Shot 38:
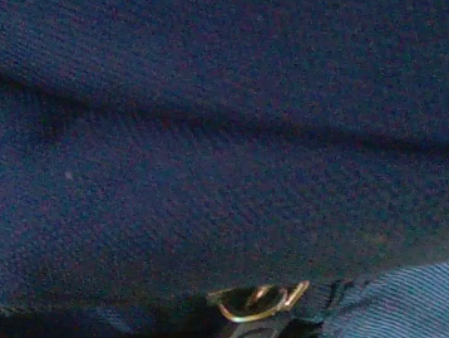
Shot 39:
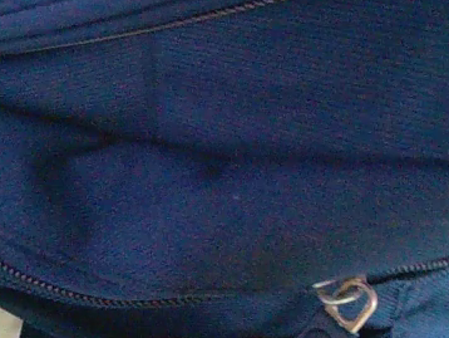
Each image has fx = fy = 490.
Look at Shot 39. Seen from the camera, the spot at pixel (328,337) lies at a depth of 4.1 inches.
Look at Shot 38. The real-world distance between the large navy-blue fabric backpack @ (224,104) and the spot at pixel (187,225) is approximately 0.7 inches.
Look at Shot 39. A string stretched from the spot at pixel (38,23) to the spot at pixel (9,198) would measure 1.4 inches.
